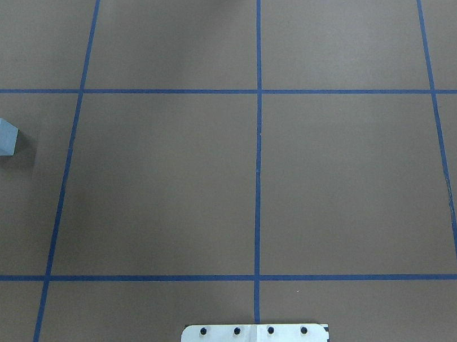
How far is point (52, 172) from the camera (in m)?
0.826
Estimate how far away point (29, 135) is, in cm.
85.5
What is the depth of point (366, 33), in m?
0.960
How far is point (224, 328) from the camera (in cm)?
71.1
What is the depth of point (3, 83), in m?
0.896
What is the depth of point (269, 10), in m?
0.979
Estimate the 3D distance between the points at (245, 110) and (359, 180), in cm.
29.0
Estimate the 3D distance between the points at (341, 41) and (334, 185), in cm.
35.7
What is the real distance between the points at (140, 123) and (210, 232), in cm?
28.8
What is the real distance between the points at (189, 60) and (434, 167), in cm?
60.0
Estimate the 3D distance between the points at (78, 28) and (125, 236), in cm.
52.0
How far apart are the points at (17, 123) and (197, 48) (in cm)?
42.8
